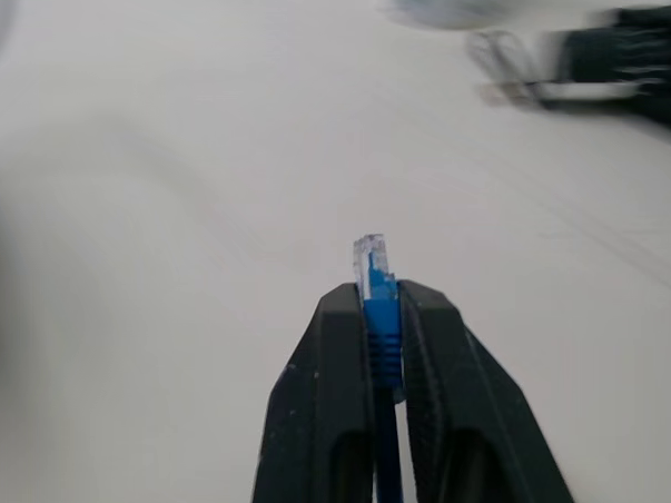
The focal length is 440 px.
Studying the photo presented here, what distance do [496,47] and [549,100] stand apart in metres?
0.069

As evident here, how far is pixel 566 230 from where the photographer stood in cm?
21.2

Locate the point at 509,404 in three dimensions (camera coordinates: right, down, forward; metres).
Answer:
(0.025, 0.022, 0.063)

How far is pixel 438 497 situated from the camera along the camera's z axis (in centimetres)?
6.6

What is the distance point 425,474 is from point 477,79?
11.14 inches

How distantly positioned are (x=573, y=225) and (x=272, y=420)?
201 millimetres

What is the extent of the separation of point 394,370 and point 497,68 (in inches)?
11.04

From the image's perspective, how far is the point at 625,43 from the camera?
240mm

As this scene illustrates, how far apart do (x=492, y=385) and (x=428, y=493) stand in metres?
0.020

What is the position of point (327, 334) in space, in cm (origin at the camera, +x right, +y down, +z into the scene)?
(-0.1, 1.4, 7.3)

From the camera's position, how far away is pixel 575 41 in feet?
0.799

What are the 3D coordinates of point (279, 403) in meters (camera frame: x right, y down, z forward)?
(-0.008, 0.023, 0.065)

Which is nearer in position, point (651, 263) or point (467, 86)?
point (651, 263)

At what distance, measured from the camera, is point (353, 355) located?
0.068 meters

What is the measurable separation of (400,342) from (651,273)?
0.169 metres

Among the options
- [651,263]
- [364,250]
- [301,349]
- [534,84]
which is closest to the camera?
[301,349]

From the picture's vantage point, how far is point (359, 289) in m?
0.094

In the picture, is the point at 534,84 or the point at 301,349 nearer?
the point at 301,349

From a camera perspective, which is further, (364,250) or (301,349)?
(364,250)

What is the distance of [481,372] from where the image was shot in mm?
66

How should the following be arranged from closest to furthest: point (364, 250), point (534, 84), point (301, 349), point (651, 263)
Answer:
point (301, 349), point (364, 250), point (651, 263), point (534, 84)

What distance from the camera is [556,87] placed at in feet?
0.926

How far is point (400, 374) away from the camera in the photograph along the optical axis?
84 mm
